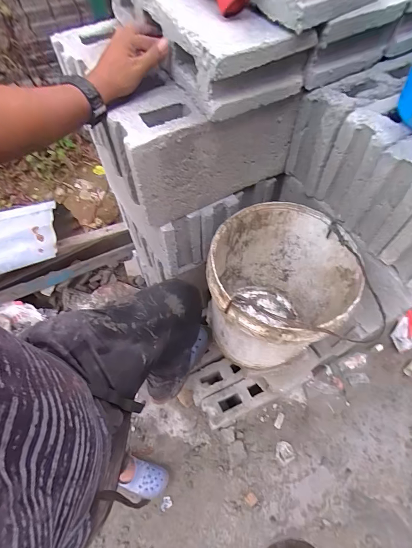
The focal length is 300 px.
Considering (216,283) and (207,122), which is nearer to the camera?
(207,122)

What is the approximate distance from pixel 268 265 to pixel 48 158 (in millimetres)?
1348

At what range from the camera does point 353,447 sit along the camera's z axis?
4.028 feet

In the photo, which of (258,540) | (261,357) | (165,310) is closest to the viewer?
(165,310)

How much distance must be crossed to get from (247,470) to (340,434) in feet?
1.440

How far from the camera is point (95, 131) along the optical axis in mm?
685

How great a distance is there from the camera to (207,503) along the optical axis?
1.125m

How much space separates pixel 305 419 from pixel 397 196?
3.689 ft

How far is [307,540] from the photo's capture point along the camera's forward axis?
1061 mm

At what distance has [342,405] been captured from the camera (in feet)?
4.284

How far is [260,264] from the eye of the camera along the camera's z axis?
0.839 meters

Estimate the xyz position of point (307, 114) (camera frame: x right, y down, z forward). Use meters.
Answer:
(0.189, -0.294, 0.567)

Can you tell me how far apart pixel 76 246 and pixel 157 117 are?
91.3 cm

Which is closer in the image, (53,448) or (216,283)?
(53,448)

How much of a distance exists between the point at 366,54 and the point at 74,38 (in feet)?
1.744

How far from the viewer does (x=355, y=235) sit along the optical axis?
0.608m

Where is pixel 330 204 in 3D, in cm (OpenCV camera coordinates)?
(26.6, -14.6, 63.6)

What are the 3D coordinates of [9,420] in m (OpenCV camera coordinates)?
(-0.180, 0.136, 0.265)

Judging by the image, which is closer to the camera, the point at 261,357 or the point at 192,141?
the point at 192,141

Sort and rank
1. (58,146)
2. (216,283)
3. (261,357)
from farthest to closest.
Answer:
(58,146) > (261,357) > (216,283)

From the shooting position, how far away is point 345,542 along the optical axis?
1061mm

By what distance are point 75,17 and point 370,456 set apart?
2249 mm

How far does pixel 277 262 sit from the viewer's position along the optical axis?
81.9 centimetres
